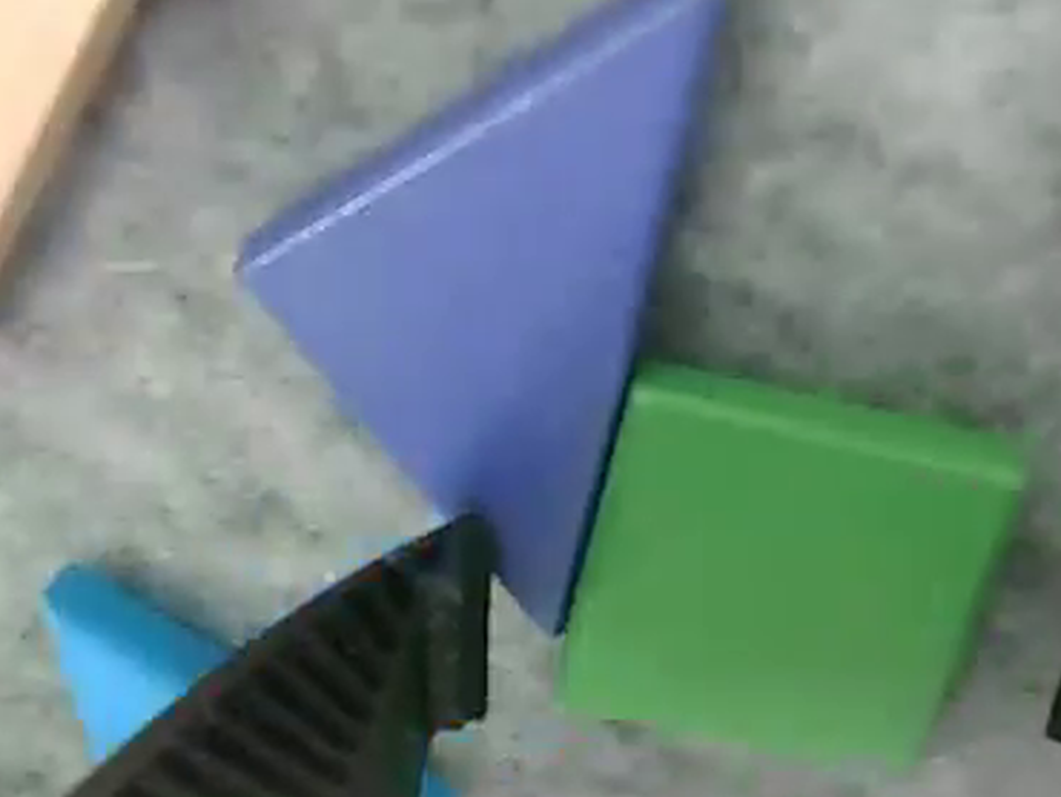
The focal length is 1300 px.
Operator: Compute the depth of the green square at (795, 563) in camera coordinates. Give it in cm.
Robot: About 11.1 cm
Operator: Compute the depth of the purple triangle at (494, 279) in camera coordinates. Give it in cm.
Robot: About 10.3 cm
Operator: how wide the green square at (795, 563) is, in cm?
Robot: About 3.4 cm
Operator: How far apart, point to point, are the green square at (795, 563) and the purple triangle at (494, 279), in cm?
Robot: About 3.5 cm
